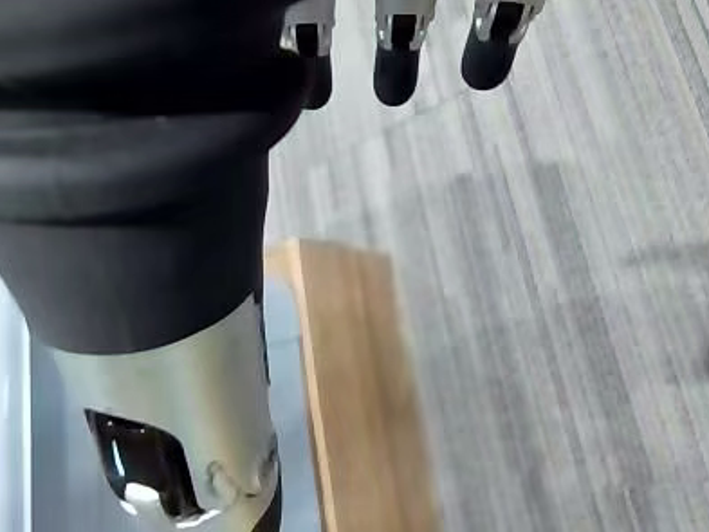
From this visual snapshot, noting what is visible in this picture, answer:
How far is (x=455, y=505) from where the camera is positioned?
673 mm

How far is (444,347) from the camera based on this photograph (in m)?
0.692

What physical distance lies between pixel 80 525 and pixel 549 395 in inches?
18.48

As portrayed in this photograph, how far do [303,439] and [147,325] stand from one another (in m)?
0.562

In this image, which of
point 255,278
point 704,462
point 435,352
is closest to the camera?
point 255,278

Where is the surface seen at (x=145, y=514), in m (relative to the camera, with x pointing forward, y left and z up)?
(0.083, 0.031, -0.037)

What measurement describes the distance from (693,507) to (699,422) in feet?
0.254

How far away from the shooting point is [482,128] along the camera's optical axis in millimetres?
685

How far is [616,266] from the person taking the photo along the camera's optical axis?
59.5cm

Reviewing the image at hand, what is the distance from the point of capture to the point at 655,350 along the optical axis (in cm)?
57.1

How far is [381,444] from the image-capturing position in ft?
2.329

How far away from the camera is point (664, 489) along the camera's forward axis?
22.12 inches

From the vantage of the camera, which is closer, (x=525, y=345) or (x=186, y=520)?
(x=186, y=520)

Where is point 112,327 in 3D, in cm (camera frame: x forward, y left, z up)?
(6.5, 2.9, -0.7)

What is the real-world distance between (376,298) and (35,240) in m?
0.700

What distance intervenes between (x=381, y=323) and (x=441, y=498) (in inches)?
8.53

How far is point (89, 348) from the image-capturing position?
2.64 inches

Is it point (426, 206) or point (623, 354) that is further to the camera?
point (426, 206)

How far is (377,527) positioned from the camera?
66.6 cm

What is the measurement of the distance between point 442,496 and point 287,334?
0.884 feet

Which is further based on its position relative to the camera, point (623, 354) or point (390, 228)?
point (390, 228)

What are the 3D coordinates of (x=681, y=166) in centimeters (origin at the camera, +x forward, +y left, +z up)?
(56.6, -32.4, 10.0)

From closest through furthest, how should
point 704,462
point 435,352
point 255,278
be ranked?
point 255,278 < point 704,462 < point 435,352
